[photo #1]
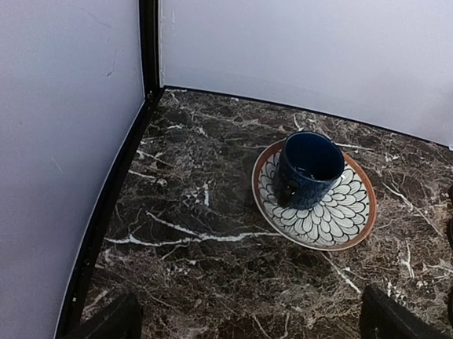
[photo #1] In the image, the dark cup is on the right.
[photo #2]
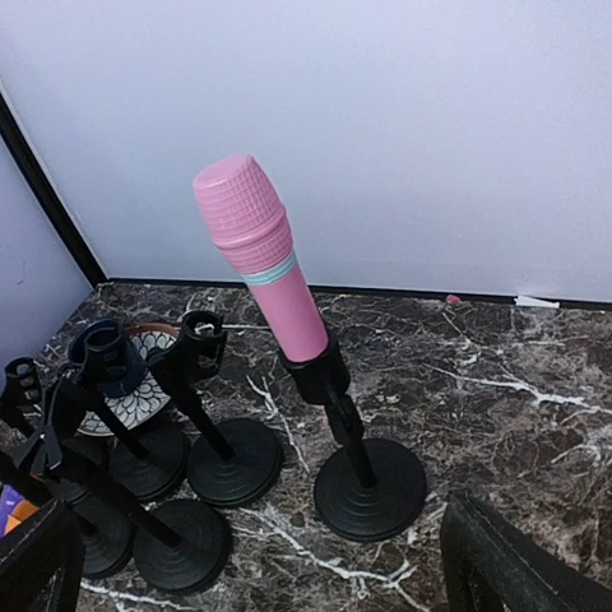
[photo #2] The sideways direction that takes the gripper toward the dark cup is left.
